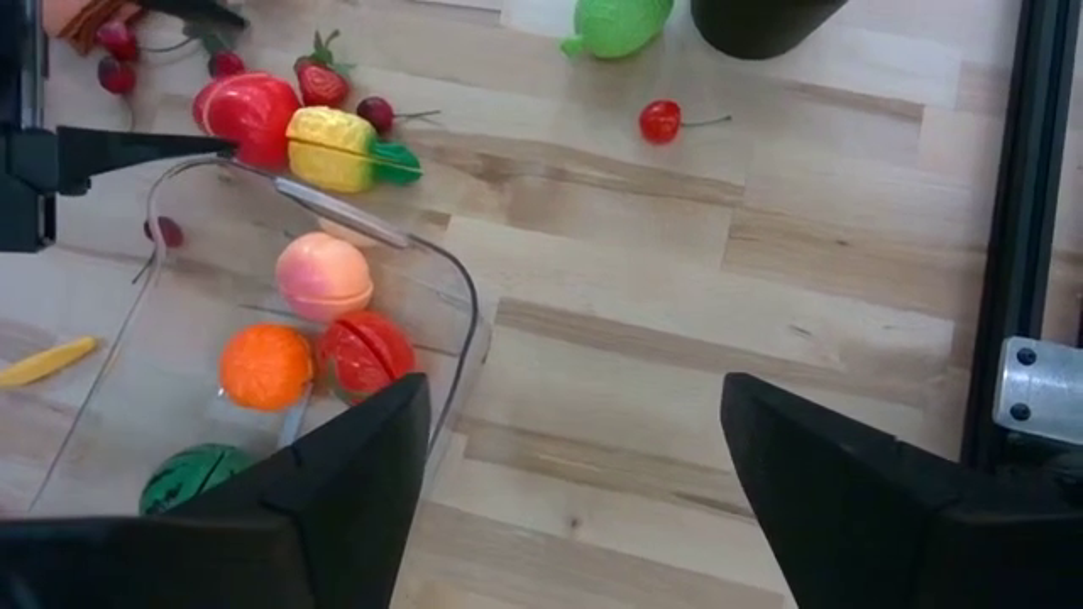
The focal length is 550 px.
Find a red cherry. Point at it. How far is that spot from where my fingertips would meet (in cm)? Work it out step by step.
Where the fingertips would meet: pixel (591, 396), depth ≈ 10.9 cm
Red cherry: pixel (659, 120), depth ≈ 33.3 cm
Ahead = object depth - fingertip depth = 33.3 - 10.9 = 22.4 cm
Right of the fingertips ≈ 6.3 cm
Down from the fingertips ≈ -12.9 cm
Distance = √(ahead² + right² + down²) = √(22.4² + 6.3² + (-12.9)²) = 26.6 cm
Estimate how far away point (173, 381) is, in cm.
35.1
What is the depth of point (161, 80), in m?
0.38
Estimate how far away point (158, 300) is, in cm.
35.9
